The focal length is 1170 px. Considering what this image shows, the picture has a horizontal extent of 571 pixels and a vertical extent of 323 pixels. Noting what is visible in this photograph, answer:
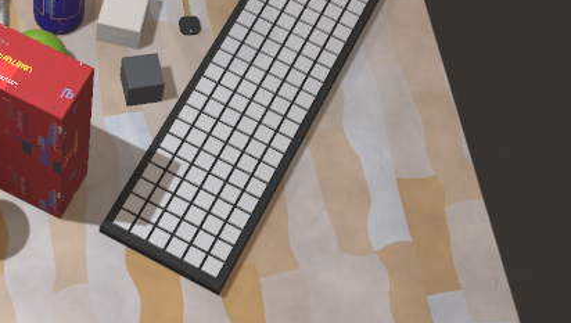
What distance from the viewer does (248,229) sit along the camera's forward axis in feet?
3.693

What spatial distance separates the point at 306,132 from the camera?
118.9 centimetres

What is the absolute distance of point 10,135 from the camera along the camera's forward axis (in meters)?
0.996

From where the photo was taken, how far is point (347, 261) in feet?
3.757

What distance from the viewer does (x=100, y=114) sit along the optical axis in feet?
3.829

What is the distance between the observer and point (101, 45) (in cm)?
120.3

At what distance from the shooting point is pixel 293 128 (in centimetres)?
118.0

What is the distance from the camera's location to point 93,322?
1.071 meters

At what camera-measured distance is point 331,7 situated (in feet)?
4.114
